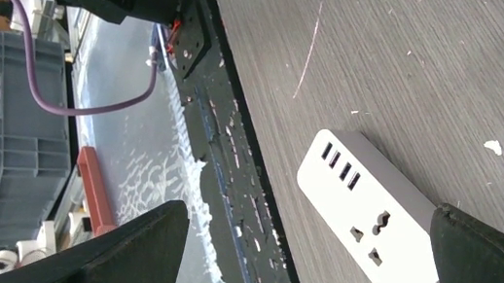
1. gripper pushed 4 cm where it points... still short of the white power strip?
yes
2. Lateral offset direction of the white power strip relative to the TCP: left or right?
Right, no doubt.
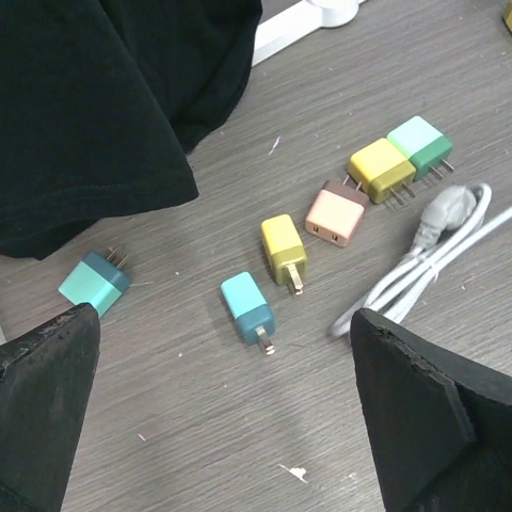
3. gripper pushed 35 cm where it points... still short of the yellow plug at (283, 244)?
no
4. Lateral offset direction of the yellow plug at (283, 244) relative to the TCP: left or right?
Right, no doubt.
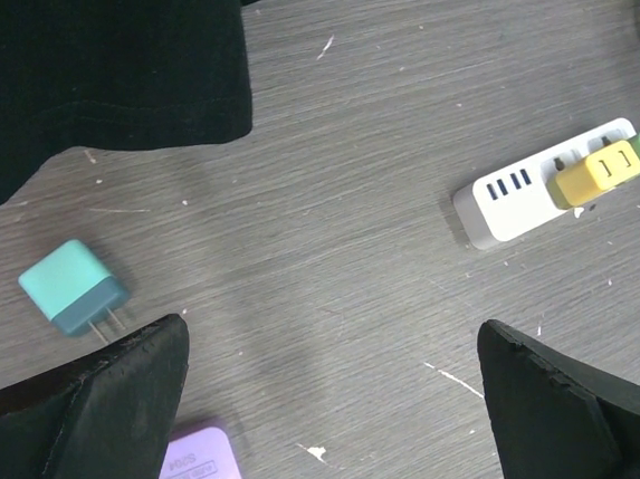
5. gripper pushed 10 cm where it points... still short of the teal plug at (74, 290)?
no
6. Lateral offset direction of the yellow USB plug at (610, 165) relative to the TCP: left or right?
Right, no doubt.
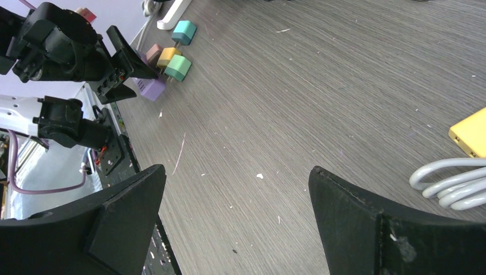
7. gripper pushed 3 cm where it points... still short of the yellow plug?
yes
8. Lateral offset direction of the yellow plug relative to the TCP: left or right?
Right, no doubt.
